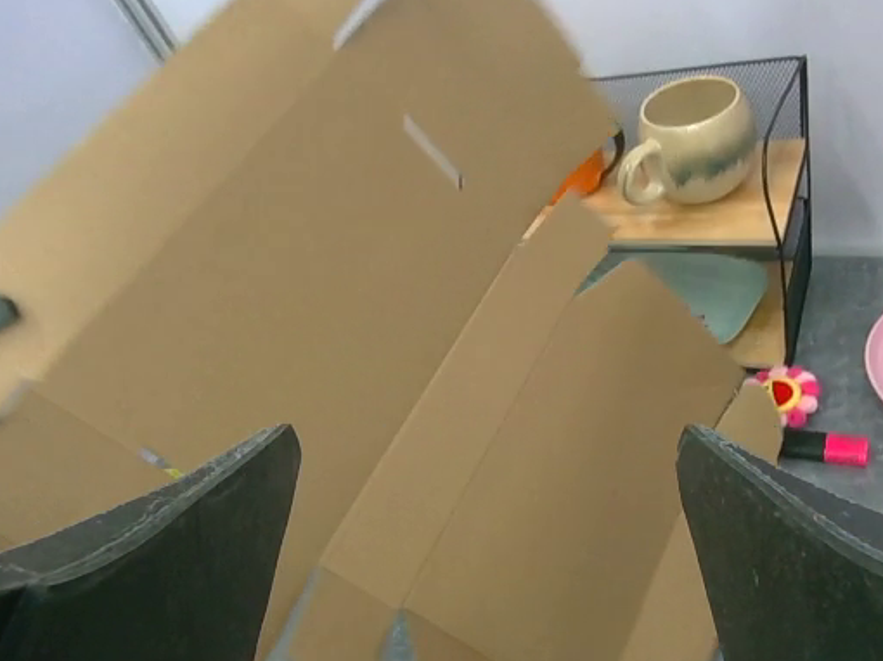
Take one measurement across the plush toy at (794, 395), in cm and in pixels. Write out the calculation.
Physical size ≈ 5.7 cm
Edges: (771, 369), (811, 415)
Size in pixels = √((811 - 771)² + (415 - 369)²) = 61 px
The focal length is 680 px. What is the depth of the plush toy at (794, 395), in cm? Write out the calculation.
Depth = focal length × physical size / size in pixels = 680 × 5.7 / 61 = 63.5 cm
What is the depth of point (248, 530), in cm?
12.1
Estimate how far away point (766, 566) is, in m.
0.102
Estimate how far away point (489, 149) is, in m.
0.345
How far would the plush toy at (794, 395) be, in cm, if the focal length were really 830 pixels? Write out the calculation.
Depth = focal length × physical size / size in pixels = 830 × 5.7 / 61 = 77.6 cm
